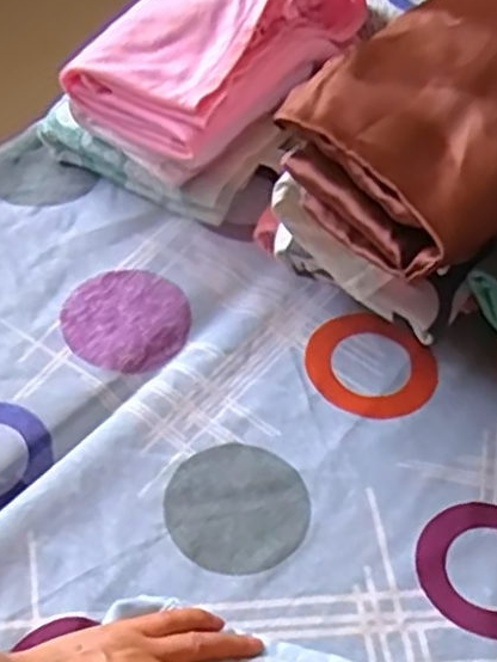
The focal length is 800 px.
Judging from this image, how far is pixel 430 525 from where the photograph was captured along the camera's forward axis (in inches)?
20.12

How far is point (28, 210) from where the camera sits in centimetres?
67.5

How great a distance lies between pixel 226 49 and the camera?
0.621 meters

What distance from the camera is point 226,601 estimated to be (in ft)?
1.571

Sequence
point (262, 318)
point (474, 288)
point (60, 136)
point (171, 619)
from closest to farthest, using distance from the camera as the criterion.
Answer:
point (171, 619), point (474, 288), point (262, 318), point (60, 136)

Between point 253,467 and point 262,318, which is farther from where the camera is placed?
point 262,318

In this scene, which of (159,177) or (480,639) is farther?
(159,177)

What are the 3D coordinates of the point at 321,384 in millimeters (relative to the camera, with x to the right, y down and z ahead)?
(53, 39, 574)

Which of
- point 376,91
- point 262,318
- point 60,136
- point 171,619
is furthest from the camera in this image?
point 60,136

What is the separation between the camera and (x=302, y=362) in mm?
585

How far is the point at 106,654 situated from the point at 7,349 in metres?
0.259

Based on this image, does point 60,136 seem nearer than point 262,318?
No

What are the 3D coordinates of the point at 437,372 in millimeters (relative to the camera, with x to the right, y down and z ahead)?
(139, 31, 583)

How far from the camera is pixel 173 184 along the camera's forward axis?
2.141 feet

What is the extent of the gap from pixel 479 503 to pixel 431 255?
0.176m

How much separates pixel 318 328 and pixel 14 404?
226mm

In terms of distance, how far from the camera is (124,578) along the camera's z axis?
19.17 inches

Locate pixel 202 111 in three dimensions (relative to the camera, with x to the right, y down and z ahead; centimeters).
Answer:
(-3.1, -14.9, 59.2)

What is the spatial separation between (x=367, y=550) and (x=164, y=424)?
0.163 meters

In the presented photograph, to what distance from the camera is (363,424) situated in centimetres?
55.4

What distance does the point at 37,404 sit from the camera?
1.860 feet

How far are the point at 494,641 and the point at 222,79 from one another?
429mm

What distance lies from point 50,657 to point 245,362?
0.252 m
